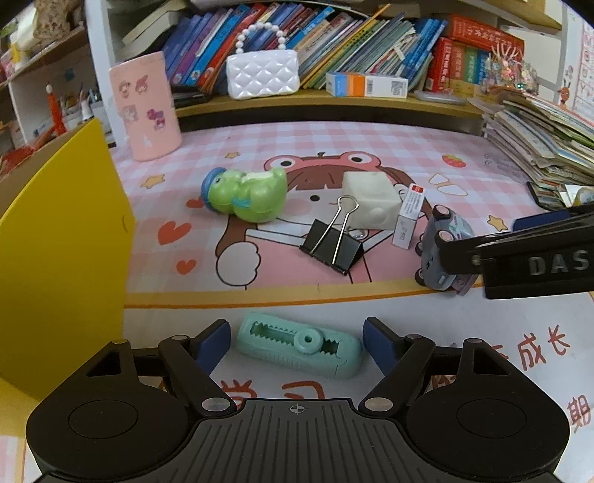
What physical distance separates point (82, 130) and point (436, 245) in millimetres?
257

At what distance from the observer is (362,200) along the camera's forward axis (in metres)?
0.206

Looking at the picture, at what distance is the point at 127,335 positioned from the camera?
6.21 inches

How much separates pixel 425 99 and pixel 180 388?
1.829ft

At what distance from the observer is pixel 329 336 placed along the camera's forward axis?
0.467 ft

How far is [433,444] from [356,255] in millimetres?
153

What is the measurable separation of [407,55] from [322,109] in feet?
0.693

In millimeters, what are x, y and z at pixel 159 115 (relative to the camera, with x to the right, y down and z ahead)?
(-198, -199, 321)

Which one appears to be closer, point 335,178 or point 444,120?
point 335,178

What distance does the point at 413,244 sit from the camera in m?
0.211

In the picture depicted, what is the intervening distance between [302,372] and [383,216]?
132mm

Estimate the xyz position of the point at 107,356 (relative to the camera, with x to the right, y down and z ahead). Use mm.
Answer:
(-66, 35, 75)

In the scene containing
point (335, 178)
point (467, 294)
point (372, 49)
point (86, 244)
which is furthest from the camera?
point (372, 49)

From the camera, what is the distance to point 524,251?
72 mm

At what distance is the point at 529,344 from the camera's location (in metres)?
0.137

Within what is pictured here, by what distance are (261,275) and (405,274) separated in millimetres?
103

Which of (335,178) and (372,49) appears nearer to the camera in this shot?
(335,178)

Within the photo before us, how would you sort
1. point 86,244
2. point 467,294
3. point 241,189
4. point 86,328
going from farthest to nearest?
1. point 241,189
2. point 467,294
3. point 86,244
4. point 86,328

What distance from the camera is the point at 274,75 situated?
393 millimetres

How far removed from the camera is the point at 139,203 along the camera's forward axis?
10.69 inches

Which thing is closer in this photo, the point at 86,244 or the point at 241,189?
the point at 86,244

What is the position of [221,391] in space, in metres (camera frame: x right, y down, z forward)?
(-0.020, 0.036, 0.065)

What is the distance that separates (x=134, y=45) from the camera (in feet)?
1.096
